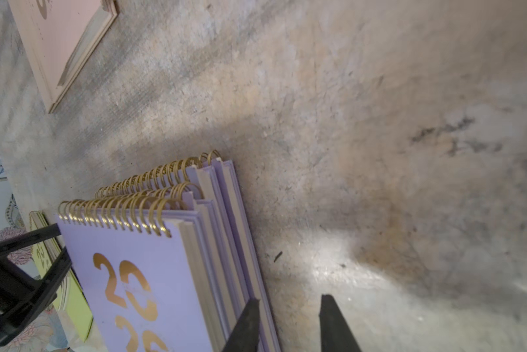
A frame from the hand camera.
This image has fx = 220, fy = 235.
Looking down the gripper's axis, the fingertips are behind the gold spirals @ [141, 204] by 40 mm.
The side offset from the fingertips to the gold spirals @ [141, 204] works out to 78 mm to the left.
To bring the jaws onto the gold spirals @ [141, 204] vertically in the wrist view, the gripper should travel 27 mm up.
